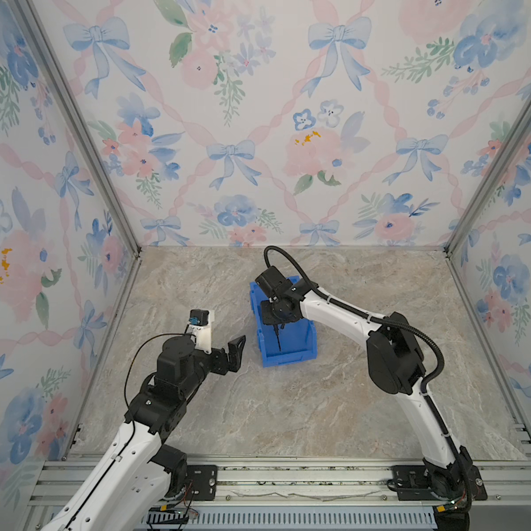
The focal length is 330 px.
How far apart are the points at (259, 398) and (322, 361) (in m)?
0.208
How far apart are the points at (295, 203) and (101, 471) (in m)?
0.891
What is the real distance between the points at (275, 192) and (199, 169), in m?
0.248
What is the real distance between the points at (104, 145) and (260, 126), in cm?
45.2
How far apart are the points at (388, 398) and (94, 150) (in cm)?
107.1
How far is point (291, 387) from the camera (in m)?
0.901
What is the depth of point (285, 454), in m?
0.797
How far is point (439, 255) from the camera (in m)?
1.214
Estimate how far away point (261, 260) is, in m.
1.195
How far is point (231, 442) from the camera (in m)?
0.816
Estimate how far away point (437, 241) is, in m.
1.244
